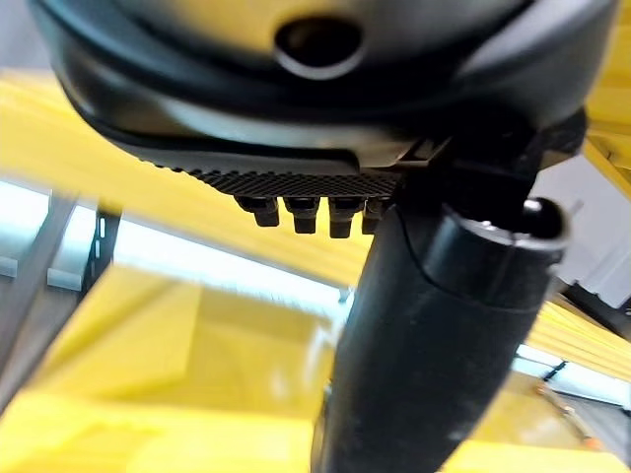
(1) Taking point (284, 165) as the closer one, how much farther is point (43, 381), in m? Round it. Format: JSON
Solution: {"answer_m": 0.28}
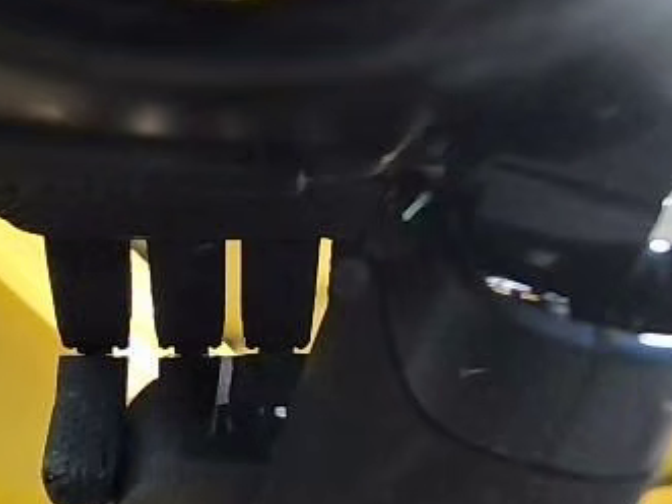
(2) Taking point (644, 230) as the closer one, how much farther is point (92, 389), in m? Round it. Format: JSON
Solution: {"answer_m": 0.04}
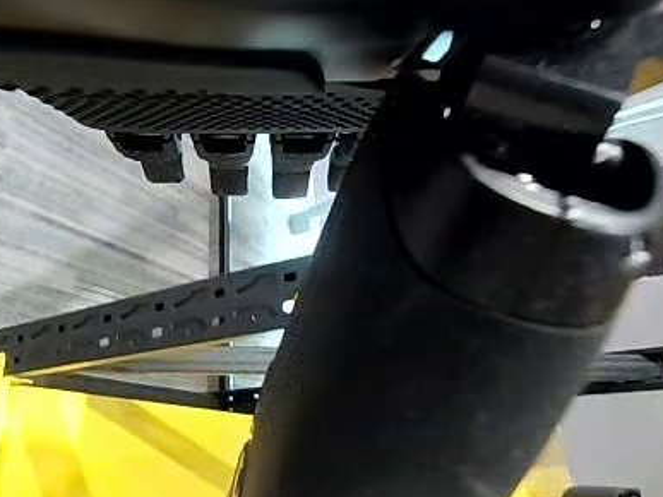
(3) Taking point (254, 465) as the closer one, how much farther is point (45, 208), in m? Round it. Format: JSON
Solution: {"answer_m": 0.63}
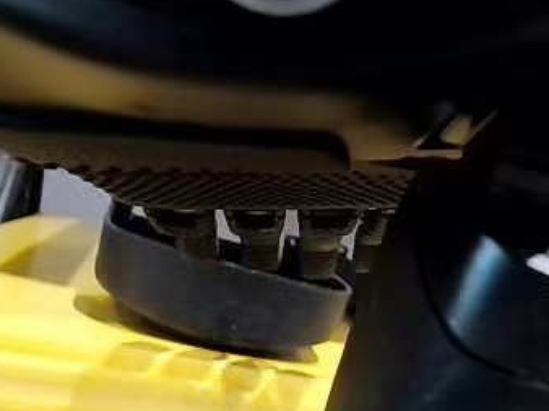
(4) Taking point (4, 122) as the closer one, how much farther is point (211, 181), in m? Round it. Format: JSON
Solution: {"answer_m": 0.02}
